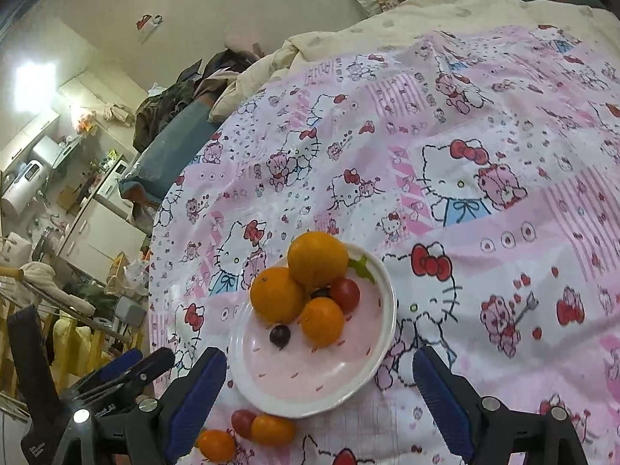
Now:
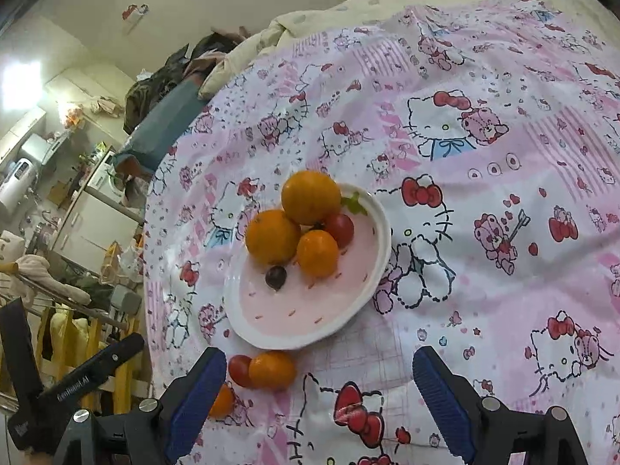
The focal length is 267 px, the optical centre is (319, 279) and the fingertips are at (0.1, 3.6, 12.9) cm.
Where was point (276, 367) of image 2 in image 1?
[277, 425]
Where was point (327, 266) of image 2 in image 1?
[331, 336]
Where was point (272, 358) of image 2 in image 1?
[274, 418]
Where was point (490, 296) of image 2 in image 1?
[488, 378]
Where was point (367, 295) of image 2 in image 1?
[368, 373]
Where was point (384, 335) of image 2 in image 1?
[381, 411]
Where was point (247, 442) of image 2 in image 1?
out of view
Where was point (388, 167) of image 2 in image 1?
[399, 228]
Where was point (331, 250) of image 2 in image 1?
[336, 319]
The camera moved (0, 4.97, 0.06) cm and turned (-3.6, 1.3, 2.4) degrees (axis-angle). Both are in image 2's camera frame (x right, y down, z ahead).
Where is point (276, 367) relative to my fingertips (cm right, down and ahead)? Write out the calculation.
Same point in image 1: (277, 425)
Lens distortion: too large to triangulate
Depth ≈ 22.4 cm
Right of the camera ≈ -3.8 cm
Down from the camera ≈ 7.8 cm
Offset = (right, down, depth) - fingertips = (-3.8, 7.8, 22.4) - (0.1, 3.6, 12.9) = (-3.9, 4.2, 9.5) cm
Would closing now pinch that exact spot? no
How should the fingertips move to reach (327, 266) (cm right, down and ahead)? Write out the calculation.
Same point in image 1: (331, 336)
Lens distortion: small
Without the rotation = (331, 336) rotated by (3.6, -1.3, -2.4) degrees = (327, 318)
Disparity in y = 318 - 266 = 52 px
Pixels from centre = 318 - 279 = 39 px
Depth = (focal length · move down - pixels from centre · move ahead) / disparity = (267 · 4.97 - 39 · 0.06) / 52 = (1326.99 - 2.34) / 52 = 1324.65 / 52 = 25.5 cm
Right of the camera = (x - centre x) · depth / focal length = (327 - 319) · 25.5 / 267 = 0.8 cm
Down from the camera = (y - centre y) · depth / focal length = (266 - 279) · 25.5 / 267 = -1.2 cm
Offset = (right, down, depth) - fingertips = (0.8, -1.2, 25.5) - (0.1, 3.6, 12.9) = (0.7, -4.8, 12.6) cm
Would closing now pinch that exact spot? no
